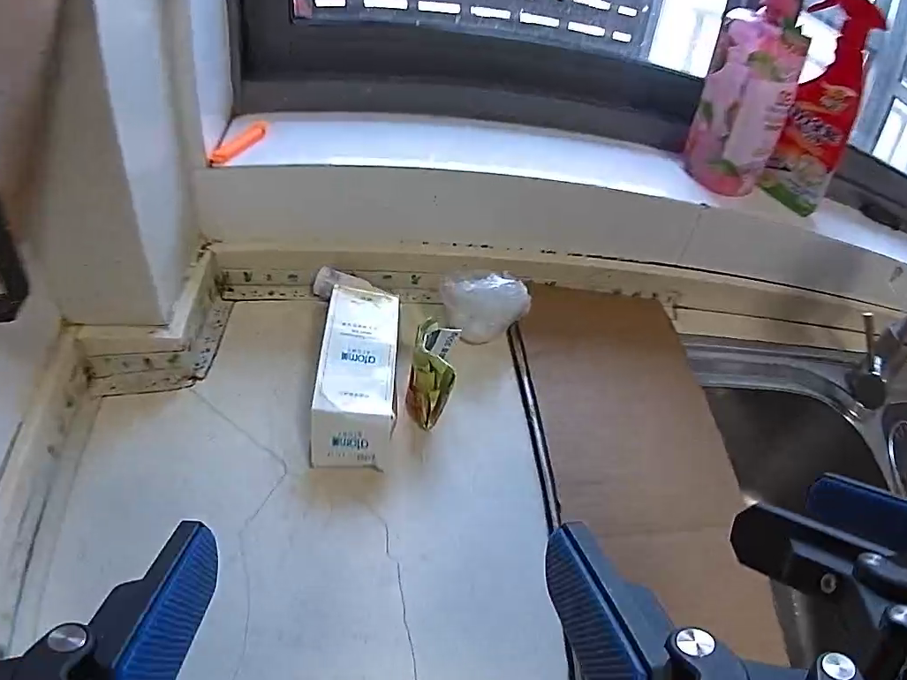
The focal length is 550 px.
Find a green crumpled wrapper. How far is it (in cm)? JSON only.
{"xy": [433, 376], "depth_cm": 34.9}
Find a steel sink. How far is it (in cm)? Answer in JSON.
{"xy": [784, 411], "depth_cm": 46.3}
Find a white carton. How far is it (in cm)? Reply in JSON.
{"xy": [356, 381], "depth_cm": 35.1}
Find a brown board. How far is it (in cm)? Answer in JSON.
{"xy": [625, 429], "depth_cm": 37.6}
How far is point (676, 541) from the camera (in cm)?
31.8
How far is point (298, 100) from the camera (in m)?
0.453
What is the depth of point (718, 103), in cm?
37.9
